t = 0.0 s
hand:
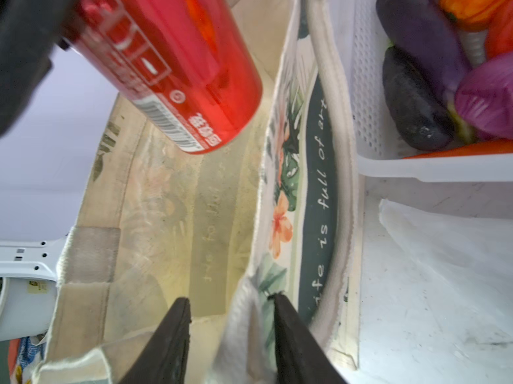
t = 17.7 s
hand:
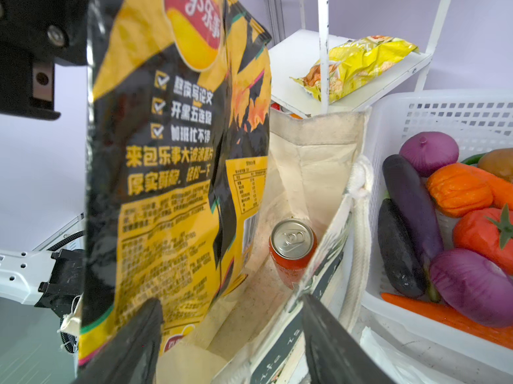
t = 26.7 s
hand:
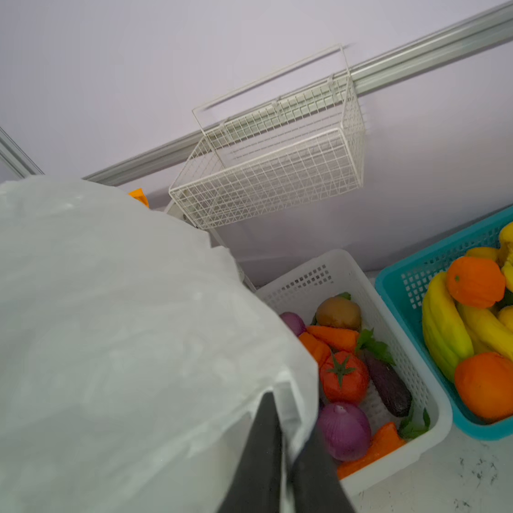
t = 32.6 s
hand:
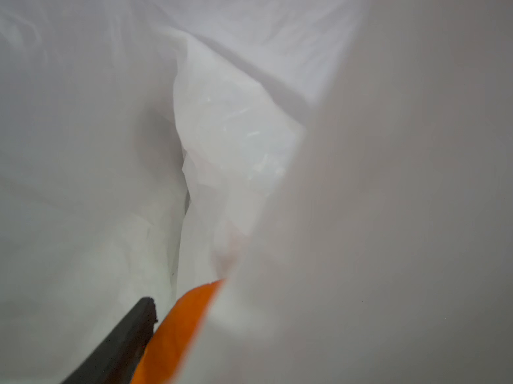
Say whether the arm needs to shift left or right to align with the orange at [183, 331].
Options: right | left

left

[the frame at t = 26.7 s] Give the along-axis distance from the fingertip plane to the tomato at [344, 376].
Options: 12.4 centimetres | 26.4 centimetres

26.4 centimetres

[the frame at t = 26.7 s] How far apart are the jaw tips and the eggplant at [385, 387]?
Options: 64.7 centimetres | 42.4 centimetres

42.4 centimetres

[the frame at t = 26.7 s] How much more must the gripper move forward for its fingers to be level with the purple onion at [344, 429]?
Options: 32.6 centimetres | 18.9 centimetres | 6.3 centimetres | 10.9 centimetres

18.9 centimetres

